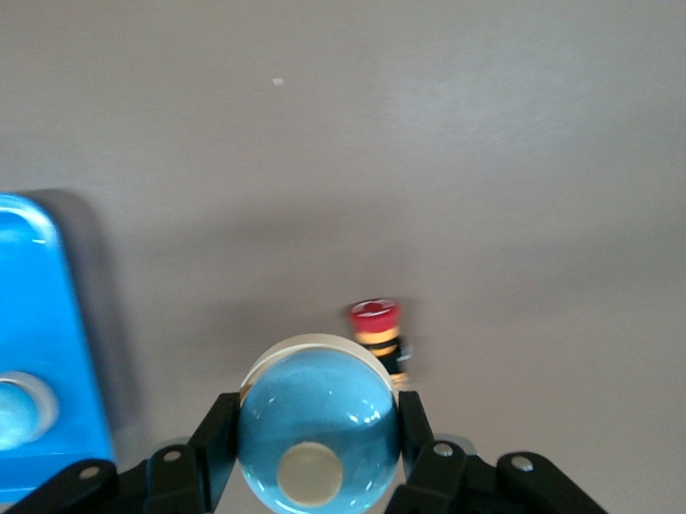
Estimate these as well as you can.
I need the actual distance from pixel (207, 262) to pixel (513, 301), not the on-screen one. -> Just about 25.2 cm.
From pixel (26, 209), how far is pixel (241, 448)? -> About 27.6 cm.
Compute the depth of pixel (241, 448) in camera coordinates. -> Maybe 13.6 cm.
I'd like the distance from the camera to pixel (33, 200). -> 33.1 cm from the camera.
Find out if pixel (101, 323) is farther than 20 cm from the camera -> yes
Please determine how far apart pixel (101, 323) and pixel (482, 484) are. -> 34.8 cm or so.
